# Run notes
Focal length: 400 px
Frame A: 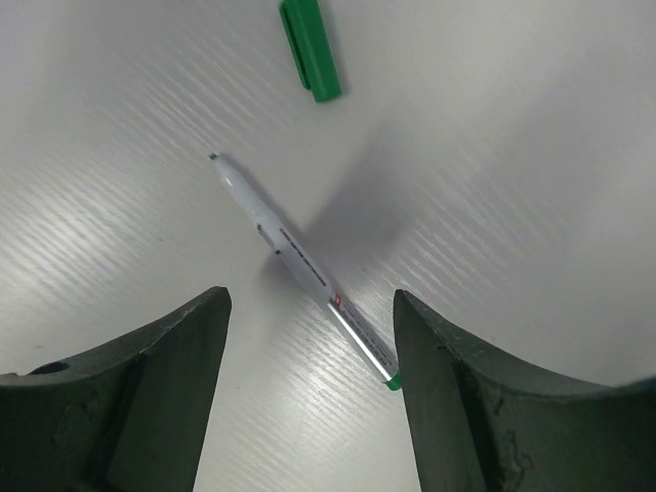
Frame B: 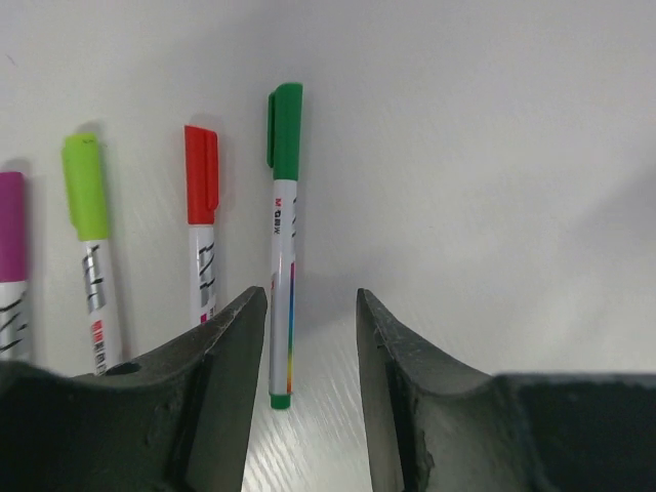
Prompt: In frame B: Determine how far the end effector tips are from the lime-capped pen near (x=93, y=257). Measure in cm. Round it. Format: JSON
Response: {"result_cm": 9}

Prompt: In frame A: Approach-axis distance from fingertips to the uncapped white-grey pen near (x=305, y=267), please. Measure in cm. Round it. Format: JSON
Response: {"result_cm": 2}

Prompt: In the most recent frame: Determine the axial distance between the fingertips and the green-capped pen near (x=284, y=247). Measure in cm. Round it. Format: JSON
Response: {"result_cm": 3}

